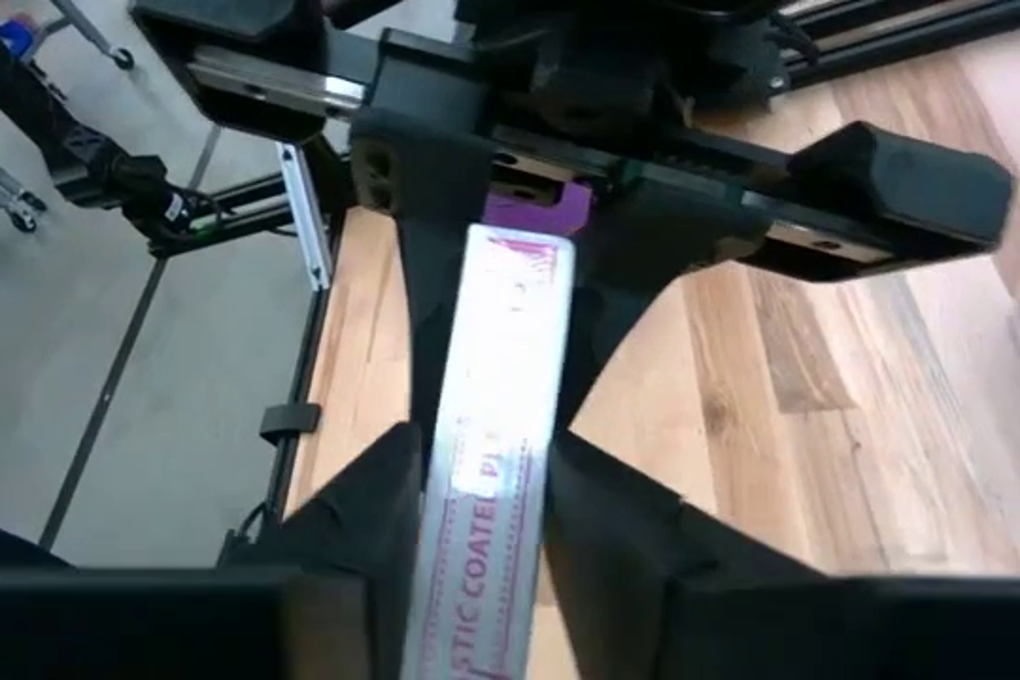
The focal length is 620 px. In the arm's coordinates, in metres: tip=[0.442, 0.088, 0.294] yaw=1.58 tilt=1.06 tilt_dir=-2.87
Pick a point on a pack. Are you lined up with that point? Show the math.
Pack: at (488, 399)
Spot straight below the gripper: (482, 448)
Error right in the image ≈ 0.005 m
Error up in the image ≈ 0.002 m
Image right, in the arm's axes = (cos(yaw), sin(yaw)) = (cos(1.58), sin(1.58)) = (-0.009, 1.000)
Image up, in the arm's axes = (-sin(yaw), cos(yaw)) = (-1.000, -0.009)
Move = error right × image right + error up × image up = 0.005 × (-0.009, 1.000) + 0.002 × (-1.000, -0.009) = (-0.002, 0.005) m
Goal = tip + move = (0.442, 0.088) + (-0.002, 0.005) = (0.440, 0.093) m
Length of the move = √((-0.002)² + 0.005²) = 0.005 m
Lined up (within 0.02 m)? 0.005 < 0.02, so yes
